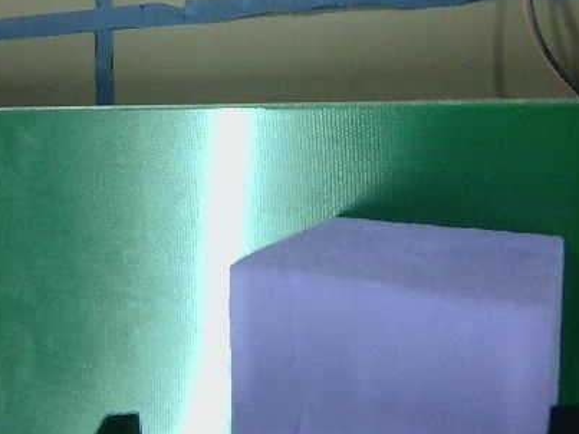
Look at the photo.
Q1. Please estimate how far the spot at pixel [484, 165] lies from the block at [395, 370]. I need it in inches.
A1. About 2.5 in, straight-line.

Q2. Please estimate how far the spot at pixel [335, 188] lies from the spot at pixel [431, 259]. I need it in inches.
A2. About 1.8 in, straight-line.

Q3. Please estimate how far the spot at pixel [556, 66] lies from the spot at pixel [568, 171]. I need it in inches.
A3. About 2.4 in, straight-line.

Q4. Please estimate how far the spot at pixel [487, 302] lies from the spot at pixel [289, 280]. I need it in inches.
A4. About 1.5 in, straight-line.

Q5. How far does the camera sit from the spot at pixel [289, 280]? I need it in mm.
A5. 130 mm, roughly.

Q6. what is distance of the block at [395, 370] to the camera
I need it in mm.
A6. 124 mm, roughly.

